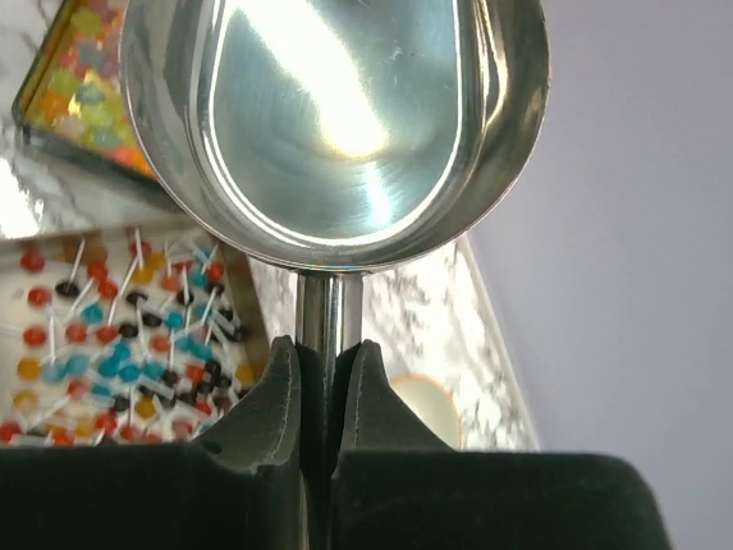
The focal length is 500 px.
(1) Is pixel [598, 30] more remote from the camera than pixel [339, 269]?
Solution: Yes.
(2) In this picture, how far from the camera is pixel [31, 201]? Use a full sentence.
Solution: Pixel [31, 201] appears at a camera distance of 34.4 centimeters.
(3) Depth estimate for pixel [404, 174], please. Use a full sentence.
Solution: Pixel [404, 174] is at a depth of 13.4 centimeters.
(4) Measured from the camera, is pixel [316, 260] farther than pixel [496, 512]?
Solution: Yes.
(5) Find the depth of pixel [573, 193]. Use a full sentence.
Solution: Pixel [573, 193] appears at a camera distance of 47.5 centimeters.
